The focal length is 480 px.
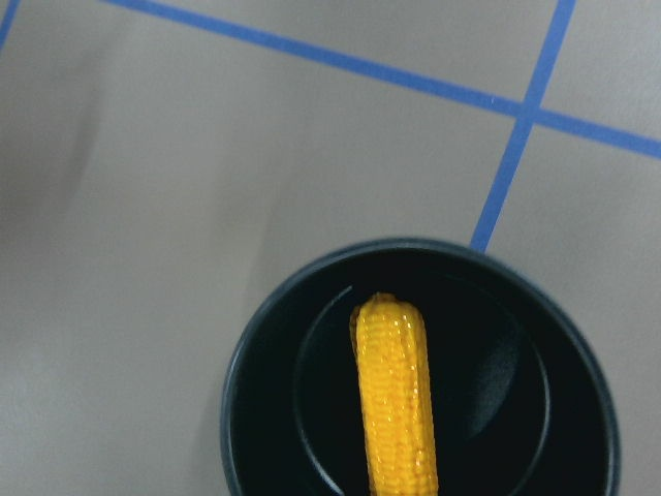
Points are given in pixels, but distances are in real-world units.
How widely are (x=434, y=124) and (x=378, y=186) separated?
0.06 m

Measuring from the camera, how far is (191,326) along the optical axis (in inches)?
13.73

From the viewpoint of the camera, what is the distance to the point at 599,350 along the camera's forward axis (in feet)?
0.93

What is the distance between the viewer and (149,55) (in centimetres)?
38.2

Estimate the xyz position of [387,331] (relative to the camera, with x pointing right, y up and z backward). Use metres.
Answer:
(0.029, -0.043, -0.243)

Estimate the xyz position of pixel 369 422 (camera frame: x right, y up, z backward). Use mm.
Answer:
(20, -91, -246)

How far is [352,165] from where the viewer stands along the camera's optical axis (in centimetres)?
33.2

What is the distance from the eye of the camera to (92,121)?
1.275 ft

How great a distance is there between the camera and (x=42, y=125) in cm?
40.0

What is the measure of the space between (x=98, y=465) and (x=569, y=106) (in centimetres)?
41.4

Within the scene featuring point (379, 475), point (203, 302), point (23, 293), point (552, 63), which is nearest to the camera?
point (379, 475)

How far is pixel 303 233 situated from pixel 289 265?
0.02 meters

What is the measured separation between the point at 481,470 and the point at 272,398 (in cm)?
13.1

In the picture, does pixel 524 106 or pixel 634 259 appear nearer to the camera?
pixel 634 259

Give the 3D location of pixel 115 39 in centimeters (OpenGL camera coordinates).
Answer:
(-17.8, 17.0, -39.2)

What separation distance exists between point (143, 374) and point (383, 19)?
1.023 ft

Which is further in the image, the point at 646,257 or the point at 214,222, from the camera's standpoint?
the point at 214,222

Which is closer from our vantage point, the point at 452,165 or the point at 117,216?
the point at 452,165

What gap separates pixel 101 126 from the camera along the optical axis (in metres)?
0.39

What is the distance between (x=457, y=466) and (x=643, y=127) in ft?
0.77

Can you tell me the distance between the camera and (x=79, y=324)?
1.219 ft

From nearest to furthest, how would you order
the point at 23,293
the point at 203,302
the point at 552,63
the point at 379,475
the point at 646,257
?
the point at 379,475, the point at 646,257, the point at 552,63, the point at 203,302, the point at 23,293

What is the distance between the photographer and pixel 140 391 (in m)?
0.35
